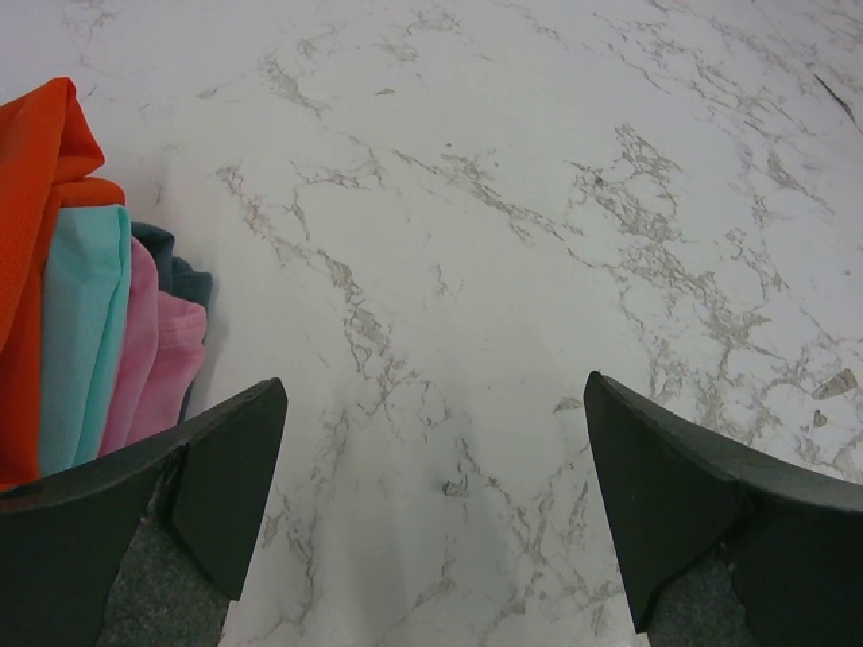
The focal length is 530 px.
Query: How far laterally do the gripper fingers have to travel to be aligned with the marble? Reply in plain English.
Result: To line the gripper up with the marble, it needs to move 1 centimetre to the right.
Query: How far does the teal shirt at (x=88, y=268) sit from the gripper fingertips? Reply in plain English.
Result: Distance from the fingertips to the teal shirt: 13 centimetres.
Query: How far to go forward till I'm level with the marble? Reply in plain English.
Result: Along the tool axis, the marble sits beyond the tool tip by 15 centimetres.
